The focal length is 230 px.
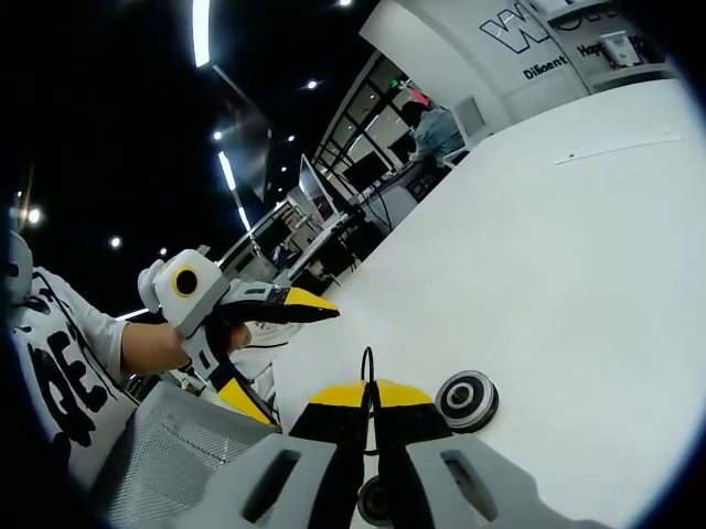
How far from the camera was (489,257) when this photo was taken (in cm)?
25.1

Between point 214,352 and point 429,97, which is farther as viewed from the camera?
point 429,97

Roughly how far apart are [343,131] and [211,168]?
8.939 ft

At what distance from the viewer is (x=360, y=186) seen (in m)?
2.541

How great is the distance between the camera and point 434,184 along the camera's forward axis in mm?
2066

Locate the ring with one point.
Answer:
[366,365]

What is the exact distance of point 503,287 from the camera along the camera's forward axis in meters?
0.199

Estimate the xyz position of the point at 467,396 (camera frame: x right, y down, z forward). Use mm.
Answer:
(67, 81, 125)

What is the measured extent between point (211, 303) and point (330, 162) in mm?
5261

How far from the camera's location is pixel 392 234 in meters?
0.636

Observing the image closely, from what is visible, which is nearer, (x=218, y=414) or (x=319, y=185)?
(x=218, y=414)

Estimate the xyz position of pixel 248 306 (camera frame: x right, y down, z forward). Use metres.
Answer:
(-0.111, 0.034, 0.205)

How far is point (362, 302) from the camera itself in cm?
41.8

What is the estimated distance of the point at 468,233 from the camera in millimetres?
334

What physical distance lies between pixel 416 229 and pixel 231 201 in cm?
443.6

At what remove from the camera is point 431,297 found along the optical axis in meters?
0.279

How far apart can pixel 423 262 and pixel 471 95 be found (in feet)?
6.715
